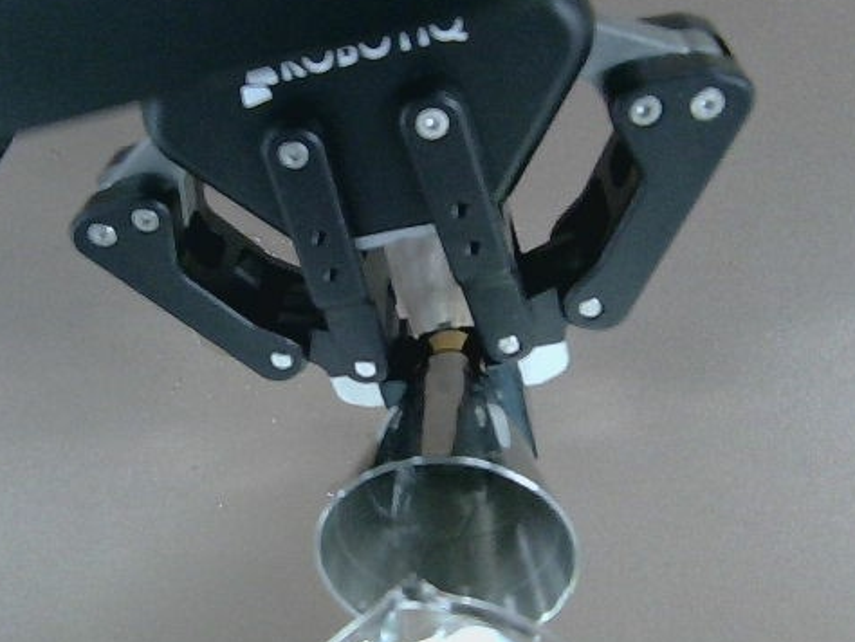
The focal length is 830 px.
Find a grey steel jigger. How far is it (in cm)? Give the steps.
Pixel: (450, 536)
Edges: (375, 453), (574, 577)
Apparent span = sqrt((574 - 375)**2 + (577 - 453)**2) = 234 px
True span ~ 3.9 cm
Distance from the camera = focal length * true span / apparent span = 830 * 3.9 / 234 = 13.8 cm
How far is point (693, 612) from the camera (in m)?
0.32
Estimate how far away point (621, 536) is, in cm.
31.6
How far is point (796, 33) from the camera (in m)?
0.29
